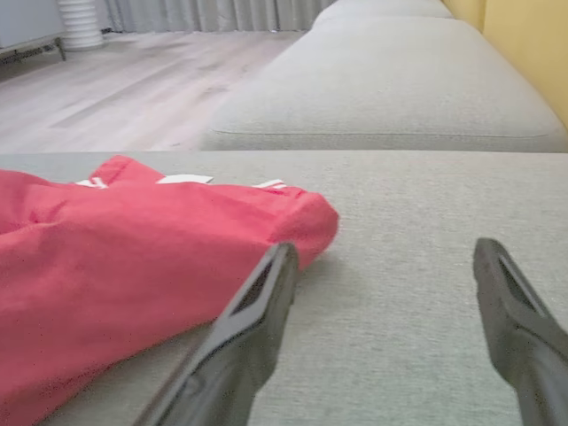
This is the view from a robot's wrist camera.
<question>Judging from the image, how far is the garment @ <34, 282> from point <271, 173>?</question>
<answer>225 millimetres</answer>
<question>Which one's nearer, the garment @ <34, 282> or point <116, 40>?</question>
<answer>The garment @ <34, 282></answer>
<question>Need depth of point <73, 384> from the camera.</question>
<answer>209 millimetres</answer>
